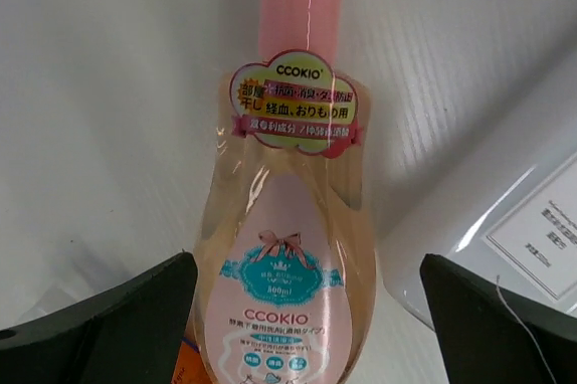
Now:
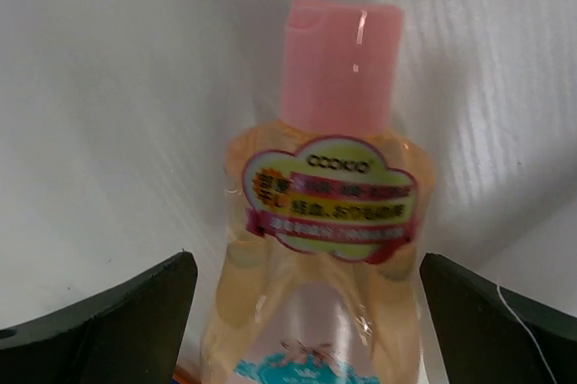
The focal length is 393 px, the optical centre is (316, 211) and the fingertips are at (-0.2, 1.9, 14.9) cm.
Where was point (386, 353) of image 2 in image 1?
[344, 245]
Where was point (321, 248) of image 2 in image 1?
[289, 143]
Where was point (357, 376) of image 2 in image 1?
[321, 268]
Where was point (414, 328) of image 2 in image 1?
[368, 227]
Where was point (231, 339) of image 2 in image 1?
[217, 244]
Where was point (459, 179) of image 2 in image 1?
[403, 132]
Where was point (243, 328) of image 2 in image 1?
[227, 229]
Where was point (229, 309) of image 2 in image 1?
[216, 218]
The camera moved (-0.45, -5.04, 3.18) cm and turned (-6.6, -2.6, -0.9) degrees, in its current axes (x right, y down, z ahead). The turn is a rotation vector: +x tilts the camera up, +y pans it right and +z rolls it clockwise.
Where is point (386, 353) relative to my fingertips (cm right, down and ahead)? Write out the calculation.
Same point in image 1: (344, 245)
Lens distortion: small
Corrected for the turn = (344, 245) rotated by (6.6, 2.6, 0.9) degrees = (362, 200)
Disparity in y = 200 - 353 = -153 px
Pixels from centre = 200 - 211 = -11 px
Depth = (focal length * move down - pixels from centre * move ahead) / disparity = (393 * (-5.04) - (-11) * 3.18) / (-153) = (-1980.72 - (-34.98)) / (-153) = -1945.74 / (-153) = 12.7 cm
Right of the camera = (x - centre x) * depth / focal length = (386 - 316) * 12.7 / 393 = 2.3 cm
Down from the camera = (y - centre y) * depth / focal length = (353 - 211) * 12.7 / 393 = 4.6 cm
Offset = (right, down, depth) - fingertips = (2.3, 4.6, 12.7) - (-0.2, 1.9, 14.9) = (2.5, 2.7, -2.2) cm
Between the fingers? maybe
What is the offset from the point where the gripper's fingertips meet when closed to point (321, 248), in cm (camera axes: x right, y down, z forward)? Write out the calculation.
Same point in image 1: (289, 143)
Lens distortion: small
Corrected for the turn = (289, 143) rotated by (6.6, 2.6, 0.9) degrees = (308, 95)
Disparity in y = 95 - 248 = -153 px
Pixels from centre = 95 - 211 = -116 px
Depth = (focal length * move down - pixels from centre * move ahead) / disparity = (393 * (-5.04) - (-116) * 3.18) / (-153) = (-1980.72 - (-368.88)) / (-153) = -1611.84 / (-153) = 10.5 cm
Right of the camera = (x - centre x) * depth / focal length = (321 - 316) * 10.5 / 393 = 0.1 cm
Down from the camera = (y - centre y) * depth / focal length = (248 - 211) * 10.5 / 393 = 1.0 cm
Offset = (right, down, depth) - fingertips = (0.1, 1.0, 10.5) - (-0.2, 1.9, 14.9) = (0.3, -0.9, -4.4) cm
Between the fingers? no
